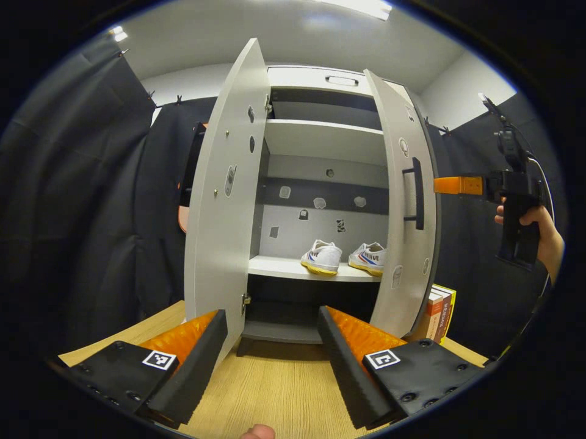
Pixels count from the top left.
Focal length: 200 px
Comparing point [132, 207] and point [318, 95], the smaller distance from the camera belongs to point [318, 95].
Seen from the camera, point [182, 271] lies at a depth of 33.9 inches.
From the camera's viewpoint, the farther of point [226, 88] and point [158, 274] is point [158, 274].
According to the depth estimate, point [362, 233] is 27.7 inches from the camera.
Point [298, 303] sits 25.1 inches from the camera.
